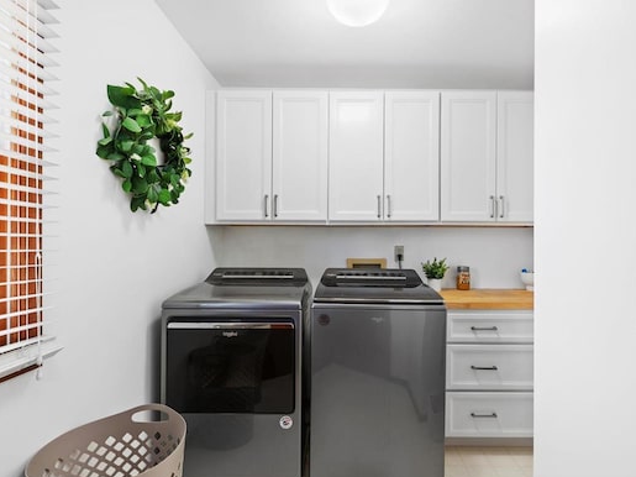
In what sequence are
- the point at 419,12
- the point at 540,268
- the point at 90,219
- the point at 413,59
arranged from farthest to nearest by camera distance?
the point at 413,59 > the point at 419,12 > the point at 90,219 > the point at 540,268

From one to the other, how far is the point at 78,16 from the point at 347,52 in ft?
4.41

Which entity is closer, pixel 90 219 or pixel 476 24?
pixel 90 219

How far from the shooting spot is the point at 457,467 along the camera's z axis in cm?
238

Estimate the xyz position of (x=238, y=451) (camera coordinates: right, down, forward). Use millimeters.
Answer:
(-371, 1008, 2123)

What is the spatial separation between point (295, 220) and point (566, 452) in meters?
2.16

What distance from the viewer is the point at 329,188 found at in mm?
2844

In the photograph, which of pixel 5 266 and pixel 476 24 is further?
pixel 476 24

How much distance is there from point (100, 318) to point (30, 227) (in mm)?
473

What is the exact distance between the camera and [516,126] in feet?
9.15

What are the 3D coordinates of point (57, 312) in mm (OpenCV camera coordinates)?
(-784, 222, 1393)

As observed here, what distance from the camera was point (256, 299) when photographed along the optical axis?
2157 mm

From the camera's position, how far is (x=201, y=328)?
2108 mm

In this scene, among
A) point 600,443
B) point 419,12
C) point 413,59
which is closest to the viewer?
point 600,443

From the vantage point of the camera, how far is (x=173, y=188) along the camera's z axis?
7.07ft

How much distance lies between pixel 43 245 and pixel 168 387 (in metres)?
1.03

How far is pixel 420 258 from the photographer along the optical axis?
3112 mm

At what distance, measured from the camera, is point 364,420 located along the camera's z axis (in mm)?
2133

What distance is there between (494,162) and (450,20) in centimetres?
105

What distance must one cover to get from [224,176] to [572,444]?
2450 millimetres

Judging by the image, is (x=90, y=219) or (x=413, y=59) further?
(x=413, y=59)

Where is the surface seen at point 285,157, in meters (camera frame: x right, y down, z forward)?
(-0.20, -0.52, 2.87)

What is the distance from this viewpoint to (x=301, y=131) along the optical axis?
286 centimetres
